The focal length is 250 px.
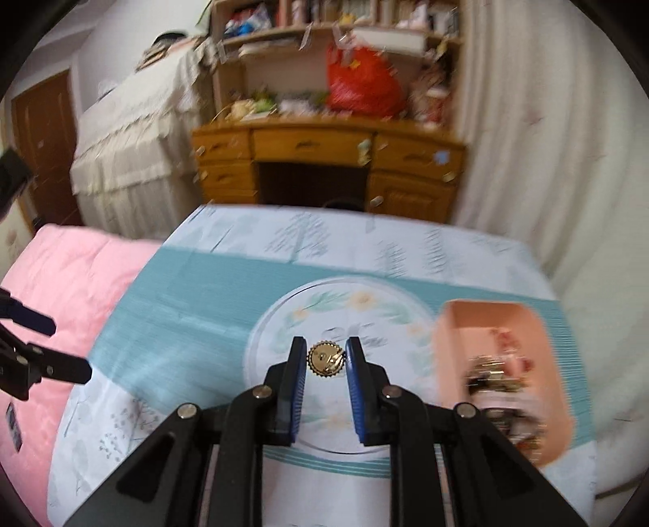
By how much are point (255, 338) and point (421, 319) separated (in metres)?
0.178

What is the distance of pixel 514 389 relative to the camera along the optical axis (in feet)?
0.491

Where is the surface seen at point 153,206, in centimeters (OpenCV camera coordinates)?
(-98.0, -41.2, 112.0)

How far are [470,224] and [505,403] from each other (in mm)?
663

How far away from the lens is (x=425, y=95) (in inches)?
33.29

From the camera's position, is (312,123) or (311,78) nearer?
(312,123)

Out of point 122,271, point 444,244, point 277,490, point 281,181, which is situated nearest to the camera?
point 277,490

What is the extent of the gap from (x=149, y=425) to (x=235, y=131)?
105.6 centimetres

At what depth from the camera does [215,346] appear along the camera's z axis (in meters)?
0.232

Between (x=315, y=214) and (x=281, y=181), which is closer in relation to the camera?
(x=315, y=214)

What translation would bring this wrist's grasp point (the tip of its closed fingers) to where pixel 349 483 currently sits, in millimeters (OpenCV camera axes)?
(17, 123, 15)

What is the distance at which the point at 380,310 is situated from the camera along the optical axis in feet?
0.875

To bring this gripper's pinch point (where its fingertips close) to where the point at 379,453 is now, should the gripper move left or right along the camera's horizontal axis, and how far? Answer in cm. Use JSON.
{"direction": "right", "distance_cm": 4.3}

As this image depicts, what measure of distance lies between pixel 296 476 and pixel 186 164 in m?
1.353

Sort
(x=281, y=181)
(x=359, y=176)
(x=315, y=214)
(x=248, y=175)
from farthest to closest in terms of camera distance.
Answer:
(x=281, y=181) > (x=359, y=176) > (x=248, y=175) > (x=315, y=214)

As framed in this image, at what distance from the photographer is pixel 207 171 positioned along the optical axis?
102.0 cm

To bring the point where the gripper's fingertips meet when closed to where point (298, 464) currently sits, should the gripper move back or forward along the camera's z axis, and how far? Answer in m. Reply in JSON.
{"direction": "forward", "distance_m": 0.027}

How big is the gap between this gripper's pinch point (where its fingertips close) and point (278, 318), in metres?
0.141

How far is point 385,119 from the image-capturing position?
2.804ft

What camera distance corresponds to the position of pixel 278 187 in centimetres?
119.1

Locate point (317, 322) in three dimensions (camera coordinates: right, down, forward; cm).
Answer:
(-0.8, 4.5, 25.6)

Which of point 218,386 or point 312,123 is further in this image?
point 312,123

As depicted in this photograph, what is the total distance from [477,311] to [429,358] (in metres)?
0.072

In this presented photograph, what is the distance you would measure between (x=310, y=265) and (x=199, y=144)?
1.024 meters

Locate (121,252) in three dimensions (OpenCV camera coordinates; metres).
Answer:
(-0.607, -0.079, 0.549)

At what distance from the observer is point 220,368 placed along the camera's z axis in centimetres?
21.6

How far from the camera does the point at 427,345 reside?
0.234m
